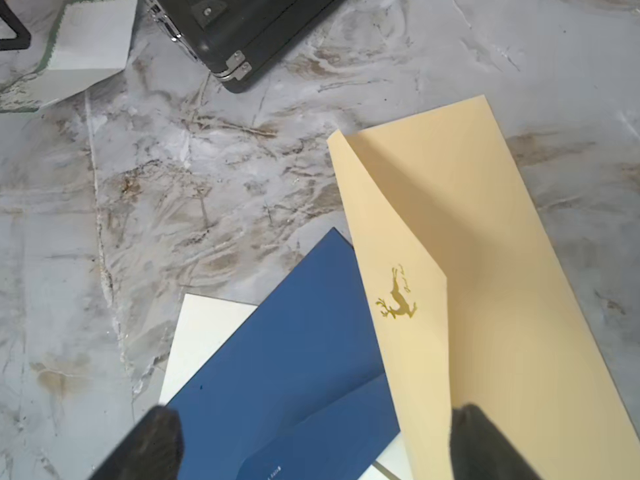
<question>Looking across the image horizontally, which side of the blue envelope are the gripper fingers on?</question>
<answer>right</answer>
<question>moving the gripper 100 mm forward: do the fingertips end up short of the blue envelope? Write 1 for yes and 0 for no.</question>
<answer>1</answer>
